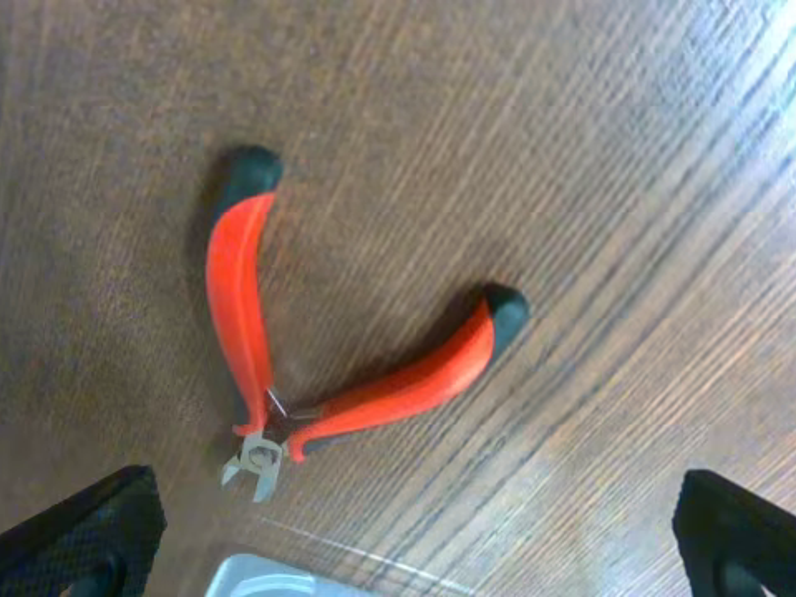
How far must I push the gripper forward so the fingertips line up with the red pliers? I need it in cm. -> 5.9 cm
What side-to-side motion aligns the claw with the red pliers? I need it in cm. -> 4.1 cm to the left
